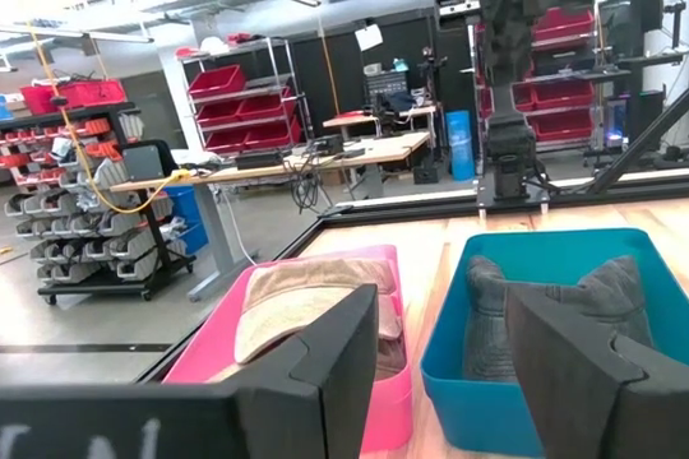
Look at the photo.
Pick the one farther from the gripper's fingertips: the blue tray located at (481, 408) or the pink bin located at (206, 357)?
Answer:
the pink bin
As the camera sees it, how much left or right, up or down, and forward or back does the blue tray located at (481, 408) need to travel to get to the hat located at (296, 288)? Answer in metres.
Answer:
left 0.154 m, up 0.065 m, forward 0.116 m
